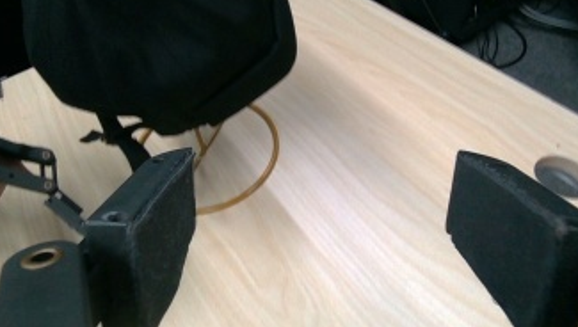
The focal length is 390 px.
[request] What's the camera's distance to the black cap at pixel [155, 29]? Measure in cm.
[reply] 21.7 cm
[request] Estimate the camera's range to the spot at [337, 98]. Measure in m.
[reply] 0.452 m
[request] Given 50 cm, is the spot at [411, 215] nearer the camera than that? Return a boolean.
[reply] true
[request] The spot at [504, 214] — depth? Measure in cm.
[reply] 7.9 cm
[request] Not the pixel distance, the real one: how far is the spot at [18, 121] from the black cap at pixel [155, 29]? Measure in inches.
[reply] 14.5 in
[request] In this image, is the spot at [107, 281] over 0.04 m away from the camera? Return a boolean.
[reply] true
